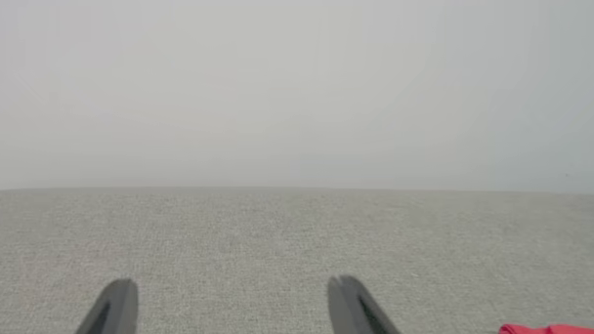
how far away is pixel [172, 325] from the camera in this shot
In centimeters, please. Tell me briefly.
28.2 cm from the camera.
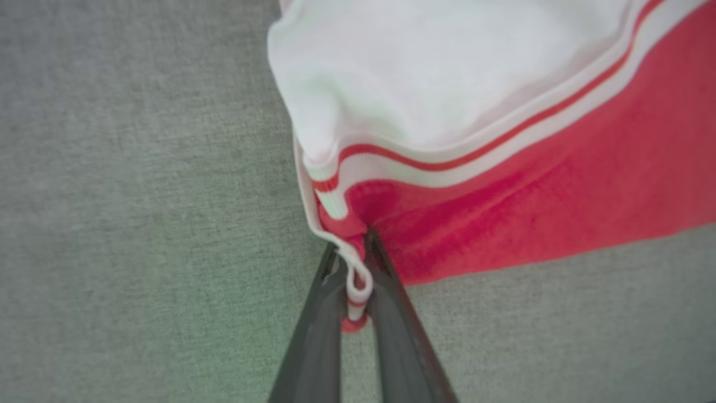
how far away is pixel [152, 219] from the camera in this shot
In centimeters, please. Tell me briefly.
9.8 cm from the camera.
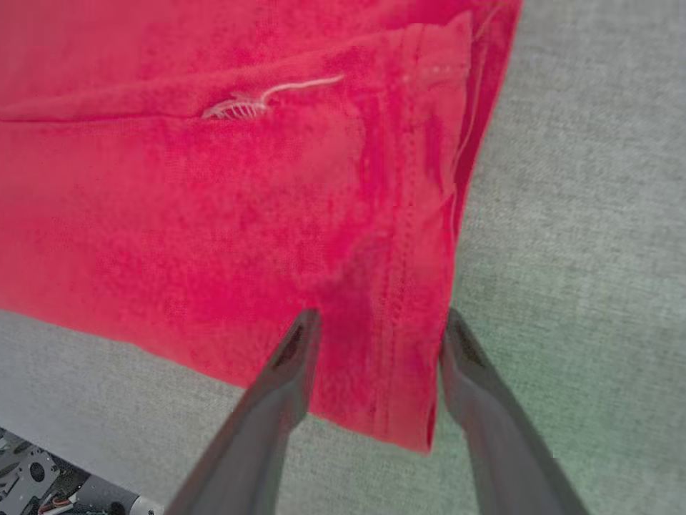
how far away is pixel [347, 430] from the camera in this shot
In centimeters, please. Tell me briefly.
12.2 cm from the camera.
